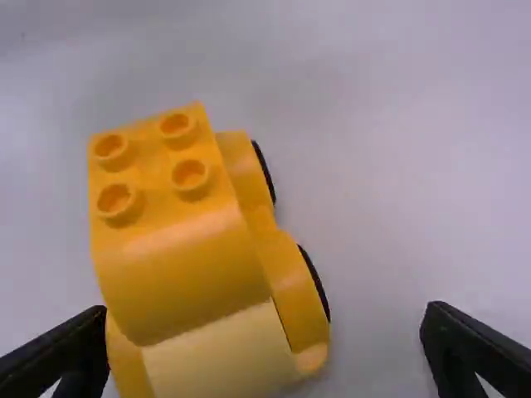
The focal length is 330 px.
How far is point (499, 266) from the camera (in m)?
0.11
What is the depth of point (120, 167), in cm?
7.9
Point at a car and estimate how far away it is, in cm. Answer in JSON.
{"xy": [191, 249], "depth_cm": 6.9}
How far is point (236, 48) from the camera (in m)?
0.20
